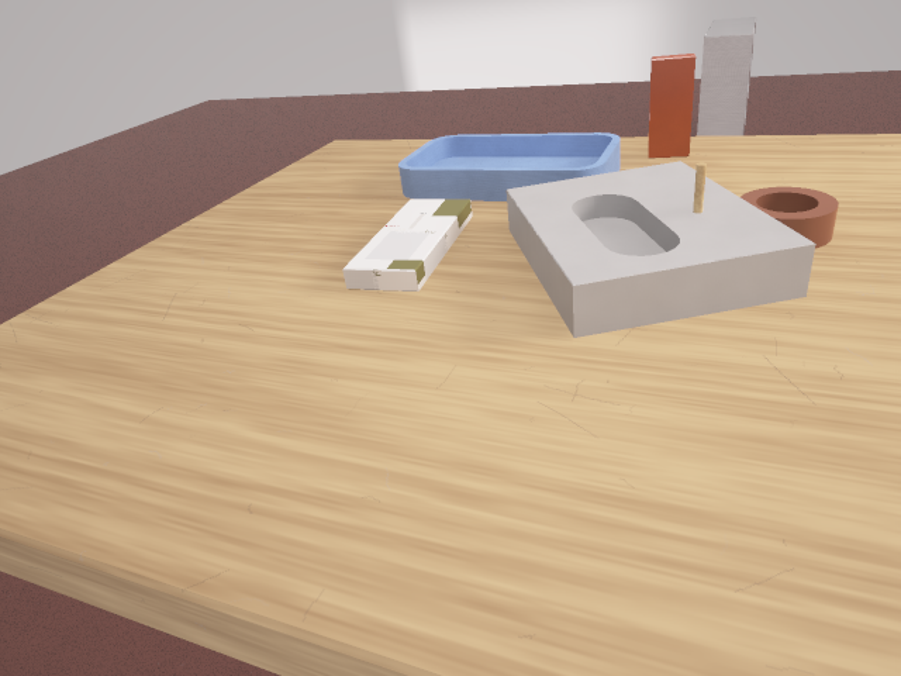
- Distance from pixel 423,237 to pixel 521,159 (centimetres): 18.0
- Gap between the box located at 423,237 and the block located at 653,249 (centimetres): 3.2
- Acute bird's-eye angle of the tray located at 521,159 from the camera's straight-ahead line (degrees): 63
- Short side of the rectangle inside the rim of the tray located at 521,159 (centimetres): 8.2
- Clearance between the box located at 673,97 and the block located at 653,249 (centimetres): 10.0
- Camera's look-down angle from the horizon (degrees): 31
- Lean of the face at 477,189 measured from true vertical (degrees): 0
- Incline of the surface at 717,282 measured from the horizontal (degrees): 90
